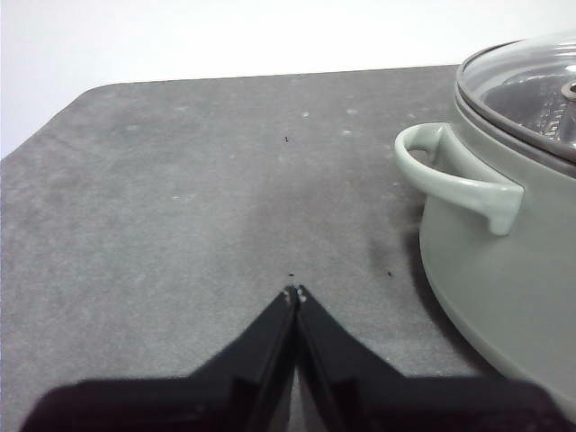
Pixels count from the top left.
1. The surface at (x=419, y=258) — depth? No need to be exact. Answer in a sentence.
The range from the camera to the surface at (x=419, y=258) is 32cm.
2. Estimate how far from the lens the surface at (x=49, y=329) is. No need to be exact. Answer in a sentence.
The estimated depth of the surface at (x=49, y=329) from the camera is 28cm.
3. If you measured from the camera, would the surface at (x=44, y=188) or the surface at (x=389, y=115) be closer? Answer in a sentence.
Comparing the surface at (x=44, y=188) and the surface at (x=389, y=115), the smaller distance from the camera belongs to the surface at (x=44, y=188).
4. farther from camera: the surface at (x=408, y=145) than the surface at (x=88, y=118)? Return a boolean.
false
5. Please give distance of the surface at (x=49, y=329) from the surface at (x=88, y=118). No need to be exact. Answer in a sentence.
distance from the surface at (x=49, y=329) to the surface at (x=88, y=118) is roughly 42cm
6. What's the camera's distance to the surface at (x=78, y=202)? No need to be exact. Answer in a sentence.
Measured from the camera, the surface at (x=78, y=202) is 41cm away.
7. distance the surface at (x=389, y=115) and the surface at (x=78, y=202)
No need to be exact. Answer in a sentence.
The real-world distance between the surface at (x=389, y=115) and the surface at (x=78, y=202) is approximately 39cm.
